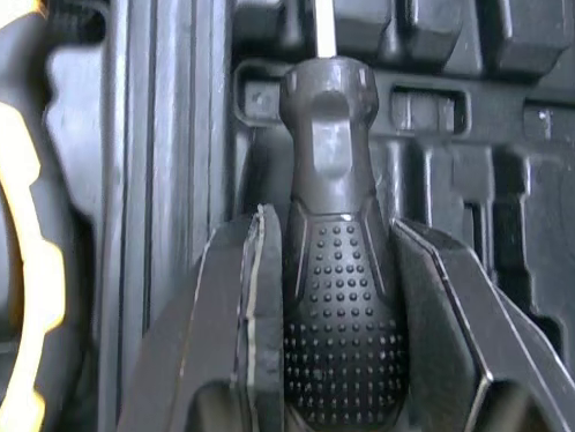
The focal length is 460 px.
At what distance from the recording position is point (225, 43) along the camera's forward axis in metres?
0.10

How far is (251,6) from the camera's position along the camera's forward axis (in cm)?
10.8

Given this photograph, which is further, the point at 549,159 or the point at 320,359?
the point at 549,159

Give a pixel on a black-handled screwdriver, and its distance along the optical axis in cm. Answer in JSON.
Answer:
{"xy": [340, 337], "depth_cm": 7.4}

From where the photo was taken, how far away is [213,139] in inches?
3.98

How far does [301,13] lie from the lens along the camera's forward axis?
0.382ft

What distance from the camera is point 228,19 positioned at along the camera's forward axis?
105 millimetres

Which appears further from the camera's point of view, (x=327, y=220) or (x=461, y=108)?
(x=461, y=108)

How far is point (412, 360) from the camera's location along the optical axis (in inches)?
2.88

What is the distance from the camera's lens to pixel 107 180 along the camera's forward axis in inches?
3.75

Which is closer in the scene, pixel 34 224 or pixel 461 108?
pixel 34 224

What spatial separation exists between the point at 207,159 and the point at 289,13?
0.150ft

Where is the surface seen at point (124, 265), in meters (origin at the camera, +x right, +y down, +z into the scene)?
(-0.033, 0.010, 0.093)

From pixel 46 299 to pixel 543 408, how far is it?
0.286ft

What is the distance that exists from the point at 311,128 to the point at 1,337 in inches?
2.92

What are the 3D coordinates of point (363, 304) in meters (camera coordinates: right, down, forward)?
(0.013, 0.015, 0.075)

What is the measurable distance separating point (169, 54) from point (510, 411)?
0.09 m

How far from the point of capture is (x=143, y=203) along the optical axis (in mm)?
95
